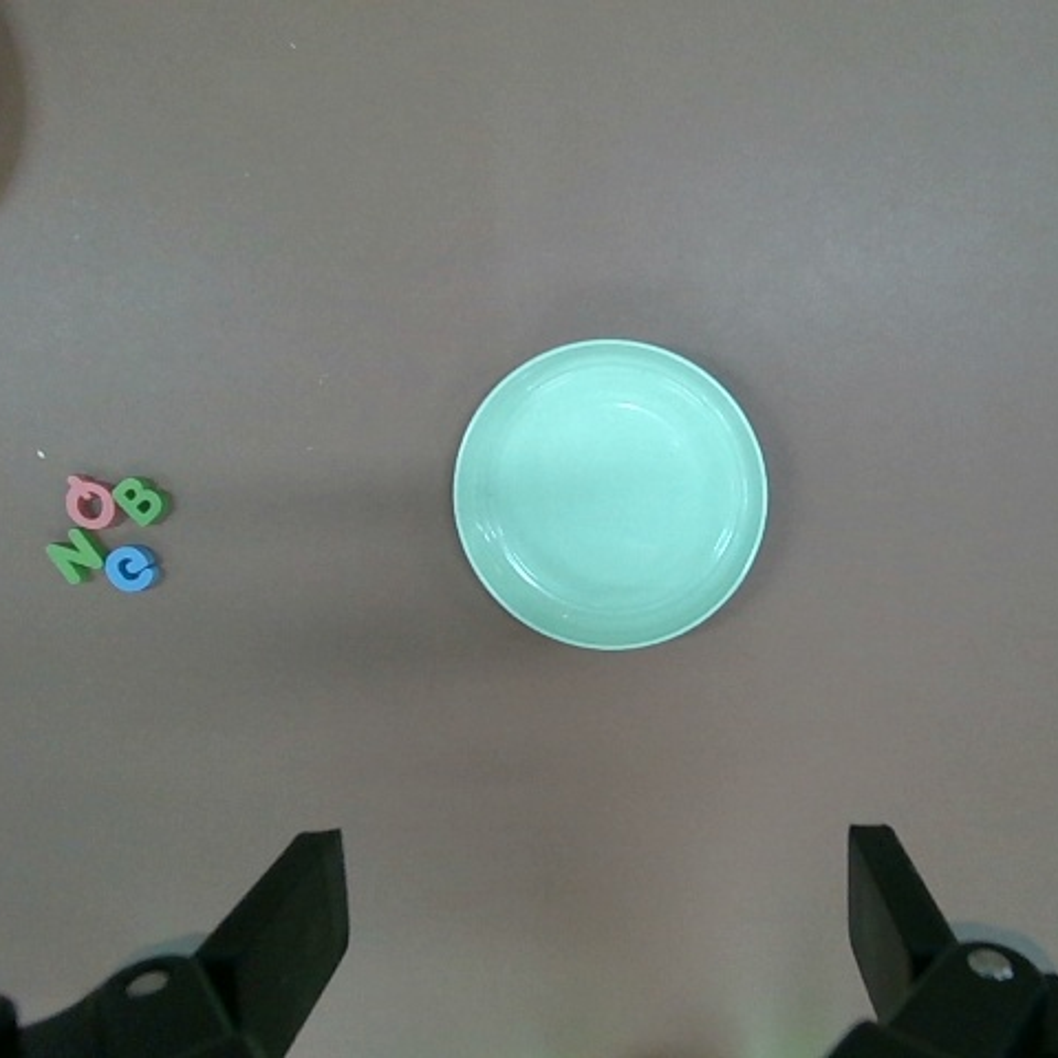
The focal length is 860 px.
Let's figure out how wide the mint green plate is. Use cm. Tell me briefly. Probably around 19.7cm.
